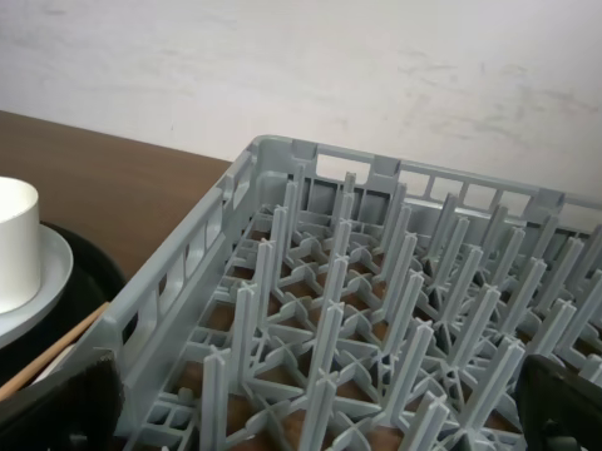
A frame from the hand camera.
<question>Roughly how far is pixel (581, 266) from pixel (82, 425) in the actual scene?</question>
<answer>48.5 cm or so.</answer>
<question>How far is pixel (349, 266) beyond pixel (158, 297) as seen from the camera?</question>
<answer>Just about 17.2 cm.</answer>
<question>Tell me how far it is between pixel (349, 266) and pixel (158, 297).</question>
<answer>21.8 cm</answer>
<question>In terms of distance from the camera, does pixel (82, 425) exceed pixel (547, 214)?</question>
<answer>no</answer>
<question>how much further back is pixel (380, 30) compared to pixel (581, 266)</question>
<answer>9.3 cm farther.</answer>
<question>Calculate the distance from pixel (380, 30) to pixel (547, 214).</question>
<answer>The distance is about 30.5 cm.</answer>
